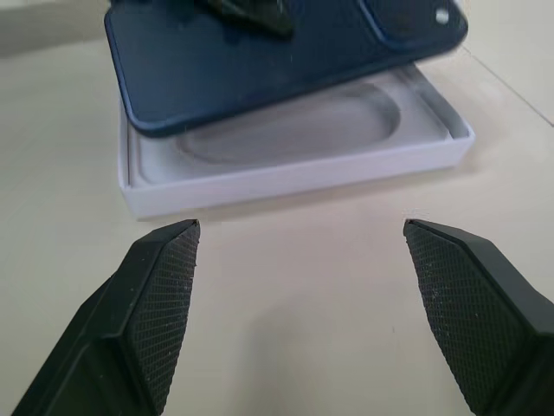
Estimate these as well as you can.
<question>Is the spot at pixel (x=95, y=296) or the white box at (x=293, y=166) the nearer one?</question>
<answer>The spot at pixel (x=95, y=296).</answer>
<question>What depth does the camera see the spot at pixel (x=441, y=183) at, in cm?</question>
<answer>19.3 cm.</answer>
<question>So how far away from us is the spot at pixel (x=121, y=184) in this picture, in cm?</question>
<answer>16.5 cm.</answer>
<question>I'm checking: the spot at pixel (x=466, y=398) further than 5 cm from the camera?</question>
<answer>Yes.</answer>
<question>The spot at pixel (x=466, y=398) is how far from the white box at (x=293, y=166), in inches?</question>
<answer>4.8 in.</answer>
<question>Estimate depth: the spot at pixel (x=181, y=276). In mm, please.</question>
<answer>85 mm.</answer>
